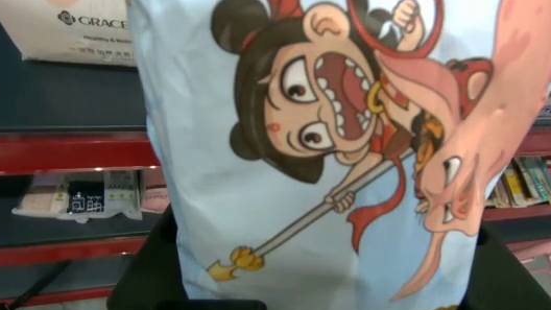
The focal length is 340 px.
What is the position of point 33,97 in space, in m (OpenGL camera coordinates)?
(-0.227, 0.054, -0.324)

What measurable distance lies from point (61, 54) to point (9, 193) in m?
0.48

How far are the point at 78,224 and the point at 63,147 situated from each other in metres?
0.42

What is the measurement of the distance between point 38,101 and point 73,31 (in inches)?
3.09

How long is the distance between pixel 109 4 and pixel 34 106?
0.12m

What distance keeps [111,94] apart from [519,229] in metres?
1.07

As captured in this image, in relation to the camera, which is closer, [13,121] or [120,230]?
[13,121]

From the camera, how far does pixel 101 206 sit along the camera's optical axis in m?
0.65

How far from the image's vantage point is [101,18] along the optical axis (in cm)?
28.8

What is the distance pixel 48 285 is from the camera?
95.2cm

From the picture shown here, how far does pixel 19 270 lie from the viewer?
945mm

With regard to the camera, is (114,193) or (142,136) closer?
(142,136)

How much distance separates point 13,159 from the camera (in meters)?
0.32

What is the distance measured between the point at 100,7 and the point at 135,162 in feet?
0.46

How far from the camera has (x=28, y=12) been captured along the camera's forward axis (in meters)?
0.28

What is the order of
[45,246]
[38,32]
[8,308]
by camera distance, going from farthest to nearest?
1. [8,308]
2. [45,246]
3. [38,32]

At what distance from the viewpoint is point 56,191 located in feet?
2.13

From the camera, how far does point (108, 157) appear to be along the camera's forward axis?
332 millimetres

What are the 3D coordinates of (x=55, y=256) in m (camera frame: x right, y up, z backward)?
(-0.420, -0.194, -0.661)

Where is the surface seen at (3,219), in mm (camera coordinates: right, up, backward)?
(-505, -120, -644)

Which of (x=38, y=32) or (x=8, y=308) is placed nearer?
(x=38, y=32)

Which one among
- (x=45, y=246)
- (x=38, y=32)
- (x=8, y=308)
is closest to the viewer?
(x=38, y=32)

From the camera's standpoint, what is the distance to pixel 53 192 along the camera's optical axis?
649 millimetres
